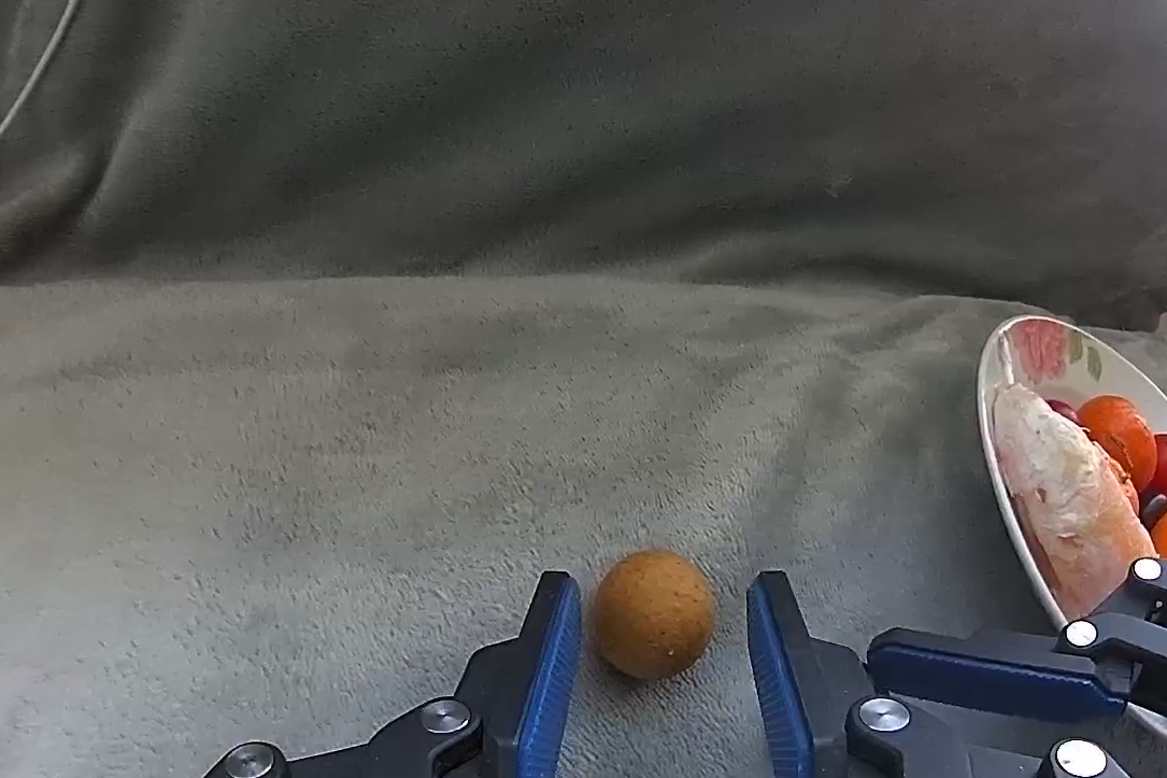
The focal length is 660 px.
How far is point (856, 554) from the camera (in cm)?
17.1
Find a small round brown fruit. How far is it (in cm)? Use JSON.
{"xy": [651, 600], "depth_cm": 12.5}
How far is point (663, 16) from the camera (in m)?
0.17
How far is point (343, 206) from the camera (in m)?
0.19
